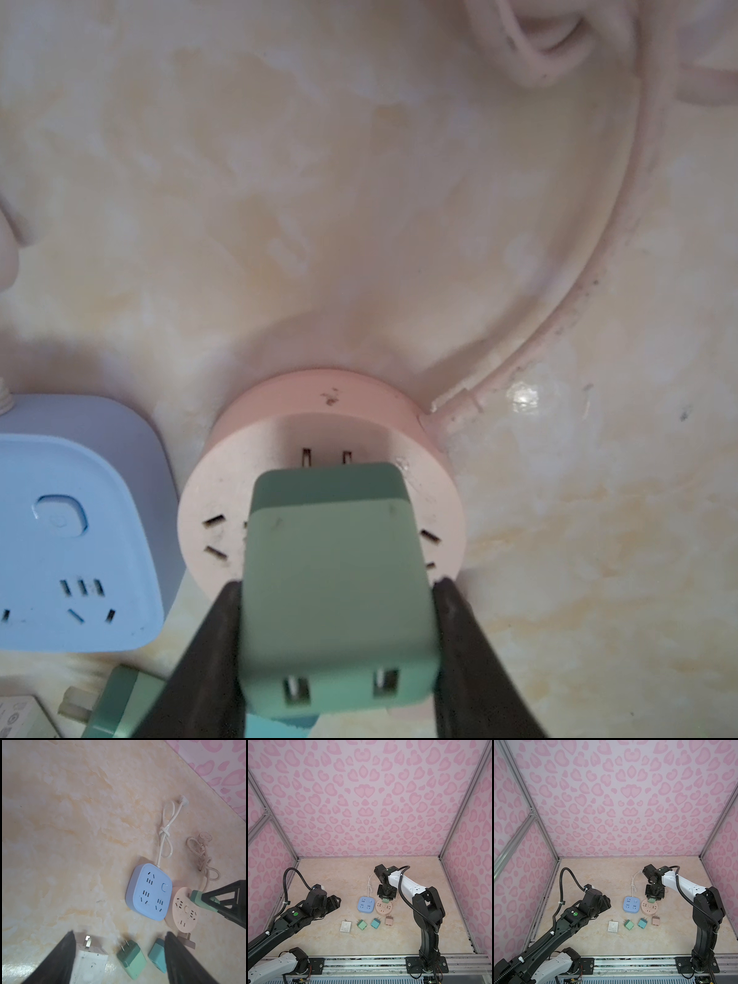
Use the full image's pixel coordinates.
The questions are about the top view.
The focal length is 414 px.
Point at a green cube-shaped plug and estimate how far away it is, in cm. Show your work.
Pixel: (334, 575)
Edge pixels: (242, 598), (426, 581)
Apparent span = √((426 - 242)² + (598 - 581)²) = 185 px
True span ≈ 3.7 cm
Depth = focal length × true span / apparent span = 414 × 3.7 / 185 = 8.3 cm
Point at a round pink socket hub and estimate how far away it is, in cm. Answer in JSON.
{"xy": [318, 409], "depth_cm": 12.4}
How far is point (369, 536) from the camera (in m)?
0.09
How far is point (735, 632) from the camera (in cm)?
19.8
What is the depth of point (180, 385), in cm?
15.3
